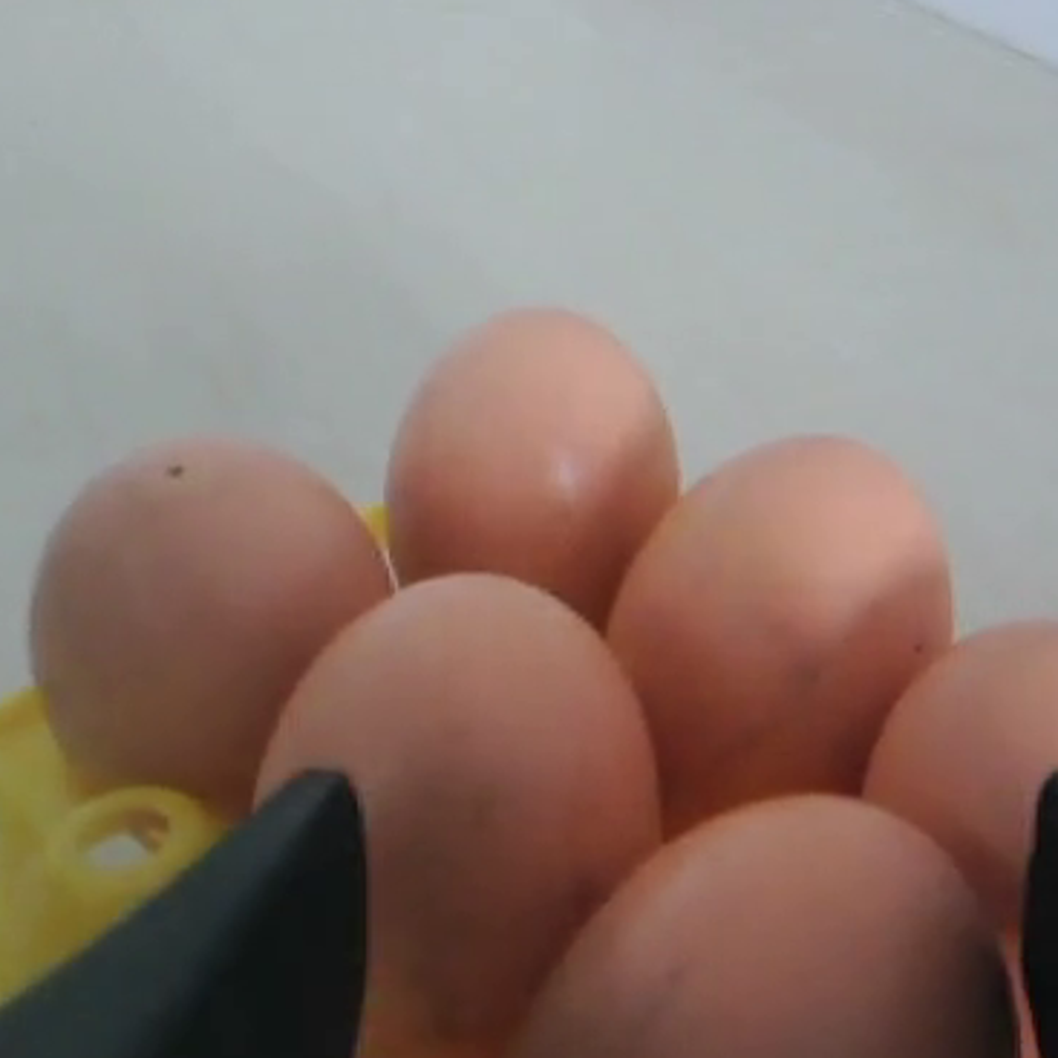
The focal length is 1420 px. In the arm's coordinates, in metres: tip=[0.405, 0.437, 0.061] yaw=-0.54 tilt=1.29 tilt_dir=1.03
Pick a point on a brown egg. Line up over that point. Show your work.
Brown egg: pixel (203, 569)
Going straight down, the gripper lands at: (706, 866)
Gap right in the image ≈ -0.057 m
Gap up in the image ≈ 0.049 m
Image right, in the arm's axes = (cos(yaw), sin(yaw)) = (cos(-0.54), sin(-0.54)) = (0.858, -0.514)
Image up, in the arm's axes = (-sin(yaw), cos(yaw)) = (0.514, 0.858)
Move = gap right * image right + gap up * image up = -0.057 * (0.858, -0.514) + 0.049 * (0.514, 0.858) = (-0.024, 0.071) m
Target = tip + move = (0.405, 0.437) + (-0.024, 0.071) = (0.381, 0.508) m
Distance to move = sqrt((-0.024)^2 + 0.071^2) = 0.075 m
Already lined up (within 0.02 m)? 0.075 >= 0.02, so no
